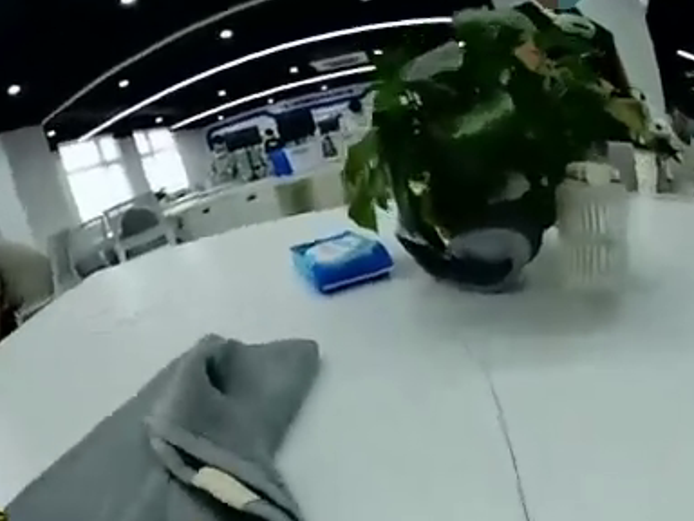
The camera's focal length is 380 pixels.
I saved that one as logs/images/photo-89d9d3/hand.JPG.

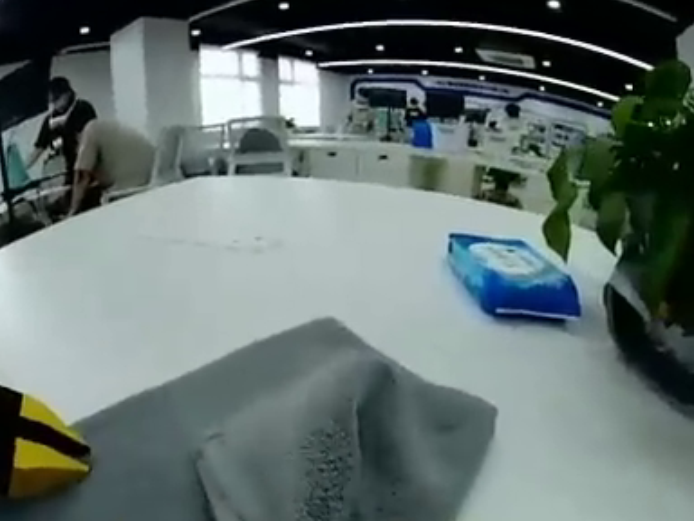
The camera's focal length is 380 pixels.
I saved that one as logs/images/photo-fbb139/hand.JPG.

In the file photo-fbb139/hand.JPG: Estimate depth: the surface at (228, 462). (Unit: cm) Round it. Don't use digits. Fourteen centimetres
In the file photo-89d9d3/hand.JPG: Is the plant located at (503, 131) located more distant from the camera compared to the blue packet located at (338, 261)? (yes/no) No
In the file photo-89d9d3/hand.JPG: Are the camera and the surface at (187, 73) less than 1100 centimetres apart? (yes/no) Yes
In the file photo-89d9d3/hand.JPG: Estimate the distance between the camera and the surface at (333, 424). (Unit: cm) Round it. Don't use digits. Twenty-six centimetres
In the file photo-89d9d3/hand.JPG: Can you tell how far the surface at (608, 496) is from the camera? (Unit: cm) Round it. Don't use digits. Fifteen centimetres
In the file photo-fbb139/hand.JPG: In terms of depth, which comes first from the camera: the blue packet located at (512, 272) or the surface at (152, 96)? The blue packet located at (512, 272)
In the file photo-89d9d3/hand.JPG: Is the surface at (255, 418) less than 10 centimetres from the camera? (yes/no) No
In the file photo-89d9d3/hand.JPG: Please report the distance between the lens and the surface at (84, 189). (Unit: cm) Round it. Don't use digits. Four hundred fifty-seven centimetres
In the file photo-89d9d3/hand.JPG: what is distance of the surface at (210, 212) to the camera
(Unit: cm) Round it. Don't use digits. Two hundred eighty centimetres
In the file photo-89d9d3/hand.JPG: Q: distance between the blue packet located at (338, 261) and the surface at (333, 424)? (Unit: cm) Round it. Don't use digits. Twenty-seven centimetres
